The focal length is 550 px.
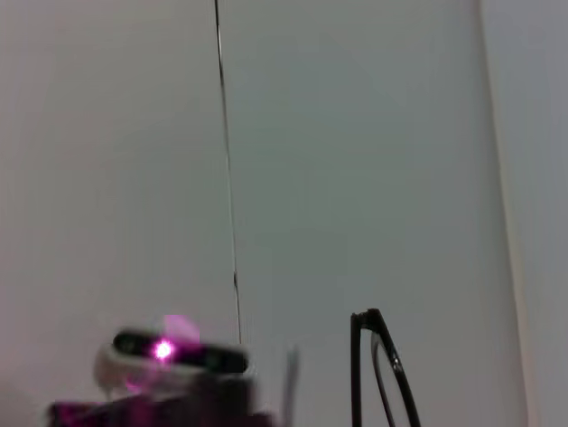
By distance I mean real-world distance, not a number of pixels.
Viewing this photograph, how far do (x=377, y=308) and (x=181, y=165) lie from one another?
13.30 inches

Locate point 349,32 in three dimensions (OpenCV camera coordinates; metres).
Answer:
(0.096, -0.268, 0.811)

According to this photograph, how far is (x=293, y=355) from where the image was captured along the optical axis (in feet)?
2.44

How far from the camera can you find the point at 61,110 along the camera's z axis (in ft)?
2.51

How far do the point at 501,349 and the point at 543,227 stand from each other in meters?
0.19

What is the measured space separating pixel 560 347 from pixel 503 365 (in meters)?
0.12

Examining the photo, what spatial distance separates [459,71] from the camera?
0.82 m

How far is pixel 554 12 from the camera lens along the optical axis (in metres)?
0.64

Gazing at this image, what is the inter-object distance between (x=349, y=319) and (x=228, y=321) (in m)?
0.17

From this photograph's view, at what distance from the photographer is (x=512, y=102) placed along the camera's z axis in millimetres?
725

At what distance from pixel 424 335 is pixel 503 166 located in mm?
256

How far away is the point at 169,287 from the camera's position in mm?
744

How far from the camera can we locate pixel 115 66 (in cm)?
78.0

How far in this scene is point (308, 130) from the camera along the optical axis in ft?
2.59

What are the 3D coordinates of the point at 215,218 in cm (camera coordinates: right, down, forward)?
(-9.5, 0.7, 76.1)

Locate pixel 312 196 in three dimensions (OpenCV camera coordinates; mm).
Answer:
(41, -24, 778)

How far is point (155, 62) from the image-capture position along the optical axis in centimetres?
78.5

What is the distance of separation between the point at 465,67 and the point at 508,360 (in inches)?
16.79
